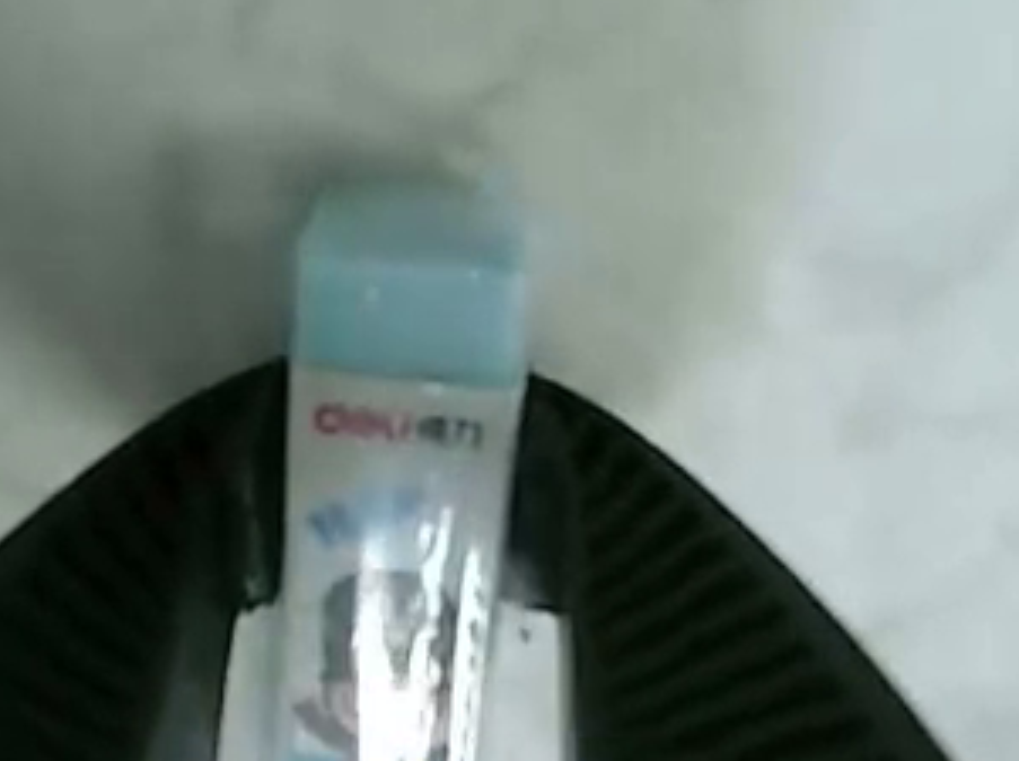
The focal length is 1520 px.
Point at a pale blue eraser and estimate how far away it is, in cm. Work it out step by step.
Location: (401, 559)
Edges: (282, 570), (498, 580)
Size in pixels = √((498 - 282)² + (580 - 570)²) = 216 px
Actual size ≈ 1.7 cm
Depth = focal length · actual size / size in pixels = 1520 · 1.7 / 216 = 12.0 cm
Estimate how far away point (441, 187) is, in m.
0.126
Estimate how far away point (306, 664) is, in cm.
12.1
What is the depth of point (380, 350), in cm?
11.4
